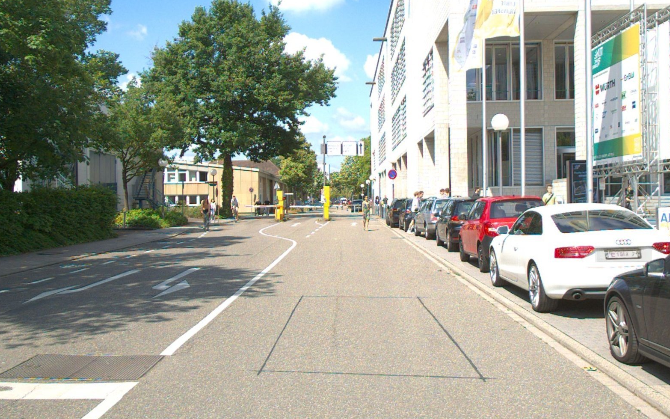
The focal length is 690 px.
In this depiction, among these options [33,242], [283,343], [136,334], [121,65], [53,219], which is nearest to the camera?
[283,343]

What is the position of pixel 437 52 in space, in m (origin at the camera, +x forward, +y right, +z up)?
(35.45, 5.26, 7.72)

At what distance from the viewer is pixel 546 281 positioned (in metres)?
9.13

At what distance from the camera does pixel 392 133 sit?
67886mm

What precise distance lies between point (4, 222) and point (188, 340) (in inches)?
568

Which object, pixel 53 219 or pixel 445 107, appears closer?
pixel 53 219

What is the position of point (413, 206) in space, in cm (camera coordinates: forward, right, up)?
(2950, 335, 14)

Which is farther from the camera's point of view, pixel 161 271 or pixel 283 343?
pixel 161 271

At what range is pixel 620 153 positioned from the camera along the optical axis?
16964mm

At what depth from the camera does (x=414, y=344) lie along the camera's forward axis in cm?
763

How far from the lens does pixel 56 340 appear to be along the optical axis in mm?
8030

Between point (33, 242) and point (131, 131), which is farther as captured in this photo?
point (131, 131)

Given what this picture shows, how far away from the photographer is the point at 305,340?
778cm

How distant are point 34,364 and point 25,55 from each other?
19203 millimetres

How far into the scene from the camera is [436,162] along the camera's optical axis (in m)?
35.7

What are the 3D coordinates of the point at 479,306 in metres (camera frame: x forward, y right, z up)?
(10.36, 2.15, -1.37)

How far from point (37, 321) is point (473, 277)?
8.01 meters

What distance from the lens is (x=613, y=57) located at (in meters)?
17.2

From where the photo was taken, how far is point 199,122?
5518cm

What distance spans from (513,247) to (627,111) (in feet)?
24.5

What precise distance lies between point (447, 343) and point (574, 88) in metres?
25.0

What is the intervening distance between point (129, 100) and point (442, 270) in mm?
29487

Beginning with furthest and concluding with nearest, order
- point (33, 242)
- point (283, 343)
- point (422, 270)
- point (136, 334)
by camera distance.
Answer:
point (33, 242) > point (422, 270) > point (136, 334) > point (283, 343)
